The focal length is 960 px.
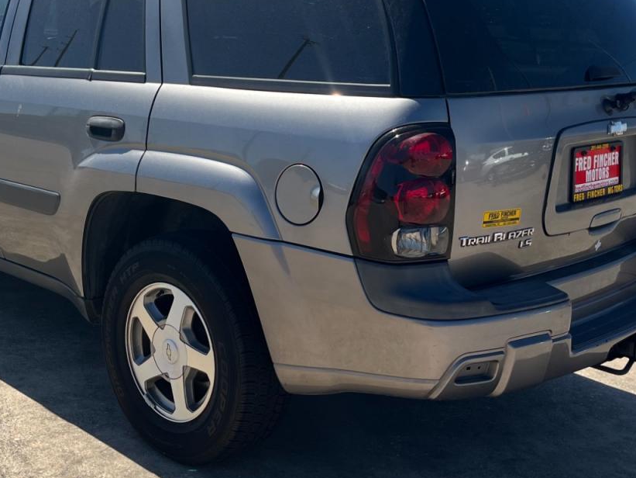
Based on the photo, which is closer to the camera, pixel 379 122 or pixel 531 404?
pixel 379 122

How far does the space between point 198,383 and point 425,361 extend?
964 millimetres

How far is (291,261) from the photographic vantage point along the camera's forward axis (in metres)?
2.88

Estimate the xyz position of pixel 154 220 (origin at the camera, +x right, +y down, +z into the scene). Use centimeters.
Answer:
(-62, -7, 361)

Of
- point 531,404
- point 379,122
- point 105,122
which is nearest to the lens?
point 379,122

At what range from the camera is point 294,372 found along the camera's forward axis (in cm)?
300

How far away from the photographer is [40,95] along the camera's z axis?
376 centimetres

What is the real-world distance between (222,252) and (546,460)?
147 cm

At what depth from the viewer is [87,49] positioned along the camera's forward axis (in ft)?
12.1

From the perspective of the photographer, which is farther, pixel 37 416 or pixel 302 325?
pixel 37 416

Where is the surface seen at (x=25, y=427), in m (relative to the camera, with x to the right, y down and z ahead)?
(-1.12, 0.72, 3.64)

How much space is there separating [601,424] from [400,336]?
1623mm

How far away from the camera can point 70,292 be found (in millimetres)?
3824

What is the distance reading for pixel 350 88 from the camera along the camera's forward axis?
283cm

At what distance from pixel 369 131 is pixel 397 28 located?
0.33 m

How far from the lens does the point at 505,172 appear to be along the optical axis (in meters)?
2.89

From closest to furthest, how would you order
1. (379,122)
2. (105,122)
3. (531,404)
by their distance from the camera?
(379,122)
(105,122)
(531,404)

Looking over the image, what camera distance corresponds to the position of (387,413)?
400 centimetres

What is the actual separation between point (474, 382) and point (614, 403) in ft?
5.43

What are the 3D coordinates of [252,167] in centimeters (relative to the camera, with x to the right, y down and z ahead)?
(-20, -22, 296)

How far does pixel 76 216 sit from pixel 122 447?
2.87 ft

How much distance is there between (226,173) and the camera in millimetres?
3015

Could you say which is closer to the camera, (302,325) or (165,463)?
(302,325)
